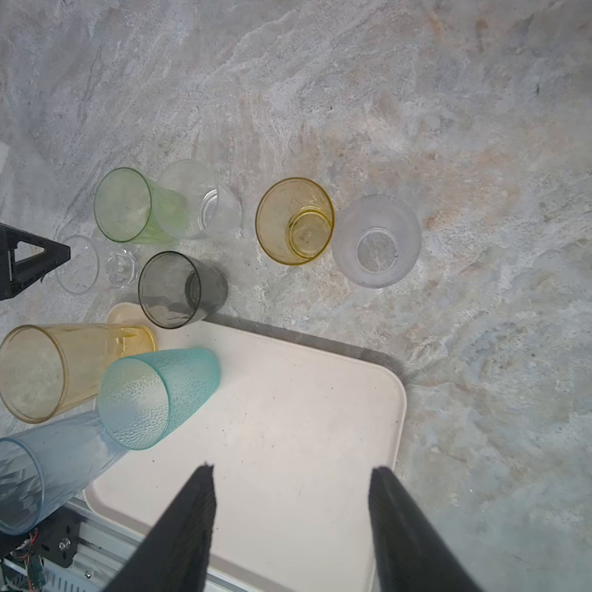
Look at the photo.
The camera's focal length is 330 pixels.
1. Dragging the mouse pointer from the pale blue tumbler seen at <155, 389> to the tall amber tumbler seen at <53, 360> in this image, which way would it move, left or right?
Left.
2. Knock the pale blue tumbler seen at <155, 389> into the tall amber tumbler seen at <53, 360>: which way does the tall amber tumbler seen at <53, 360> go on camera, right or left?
Left.
